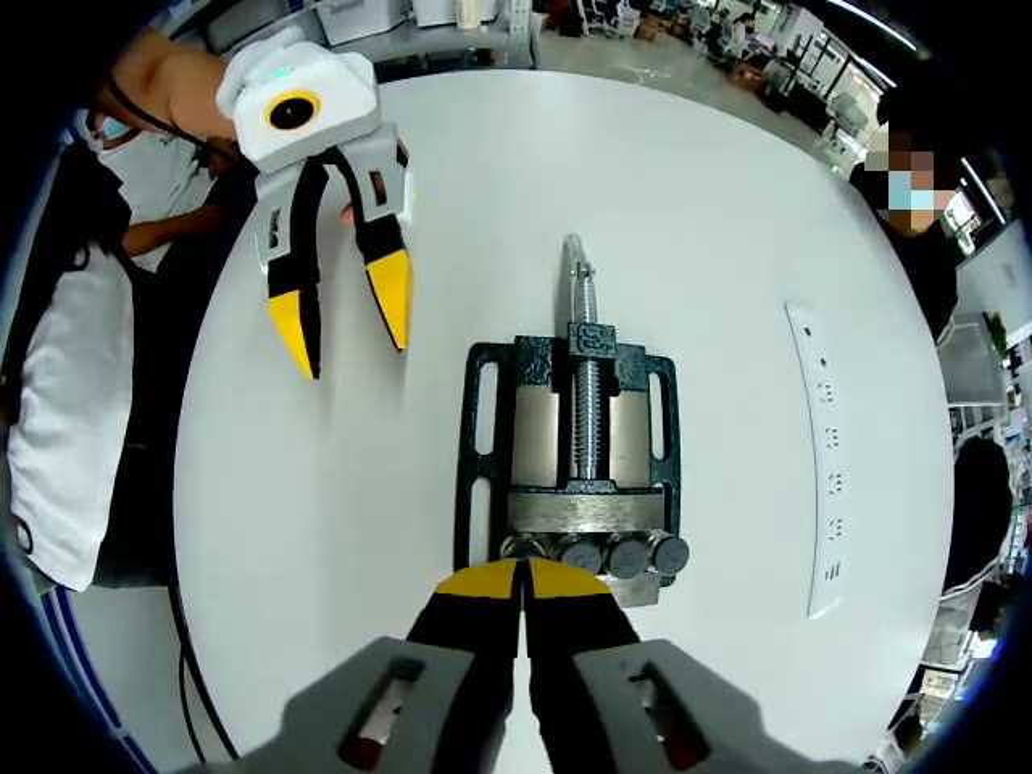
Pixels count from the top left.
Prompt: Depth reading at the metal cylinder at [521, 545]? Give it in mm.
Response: 144 mm

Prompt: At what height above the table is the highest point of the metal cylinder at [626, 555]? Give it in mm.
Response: 61 mm

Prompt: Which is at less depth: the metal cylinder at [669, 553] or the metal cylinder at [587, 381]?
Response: the metal cylinder at [669, 553]

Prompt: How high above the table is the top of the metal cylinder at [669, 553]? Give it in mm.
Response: 61 mm

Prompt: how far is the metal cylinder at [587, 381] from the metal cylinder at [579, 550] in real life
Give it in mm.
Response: 87 mm

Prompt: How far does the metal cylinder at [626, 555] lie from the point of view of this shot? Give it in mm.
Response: 133 mm

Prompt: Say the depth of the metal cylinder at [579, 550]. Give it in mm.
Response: 132 mm

